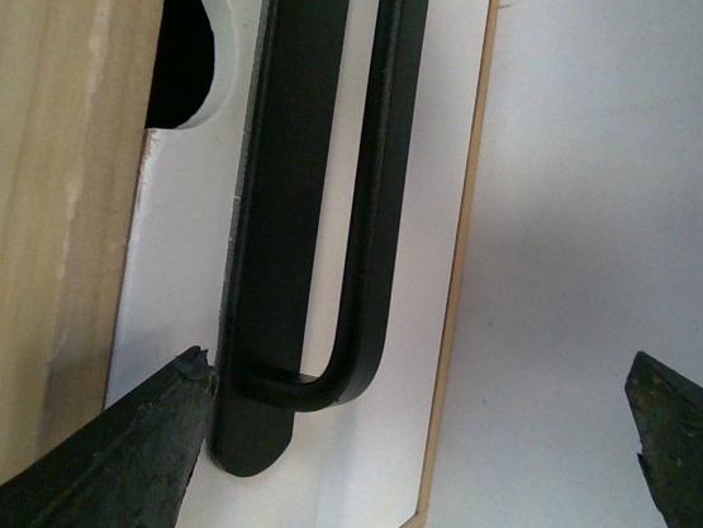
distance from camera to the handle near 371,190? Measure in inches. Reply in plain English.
4.5 in or so.
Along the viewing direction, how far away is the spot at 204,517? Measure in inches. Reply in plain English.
Around 4.9 in.
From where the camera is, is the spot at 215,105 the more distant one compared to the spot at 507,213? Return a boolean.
false
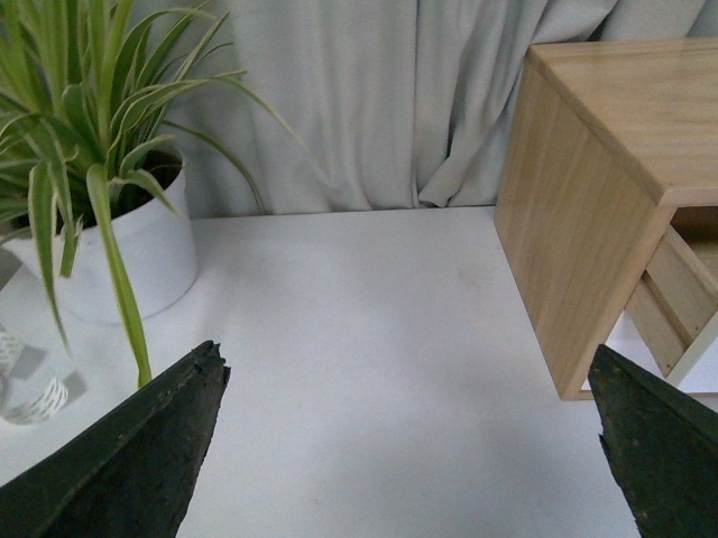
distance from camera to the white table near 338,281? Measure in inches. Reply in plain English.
19.7 in or so.
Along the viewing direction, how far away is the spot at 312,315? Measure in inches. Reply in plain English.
Around 18.2 in.
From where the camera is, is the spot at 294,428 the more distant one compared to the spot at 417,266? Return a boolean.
false
